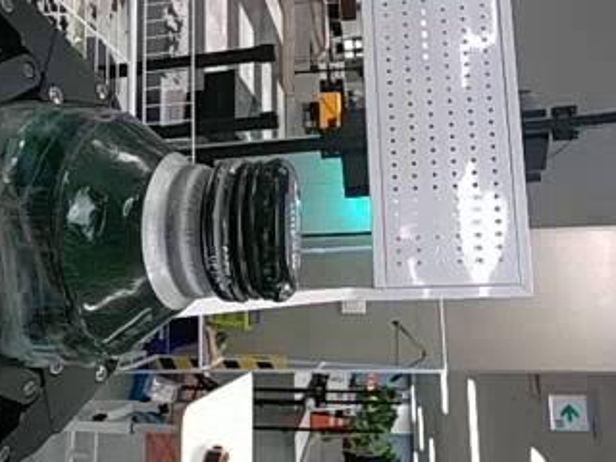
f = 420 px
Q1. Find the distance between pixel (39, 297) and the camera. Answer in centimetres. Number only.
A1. 9.1

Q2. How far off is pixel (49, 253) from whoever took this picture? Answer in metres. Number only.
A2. 0.088

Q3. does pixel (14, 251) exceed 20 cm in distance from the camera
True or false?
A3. false

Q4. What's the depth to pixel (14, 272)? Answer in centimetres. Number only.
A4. 9.0

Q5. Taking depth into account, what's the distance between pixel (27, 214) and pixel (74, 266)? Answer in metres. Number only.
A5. 0.015

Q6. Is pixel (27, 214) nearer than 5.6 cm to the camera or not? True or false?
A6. false

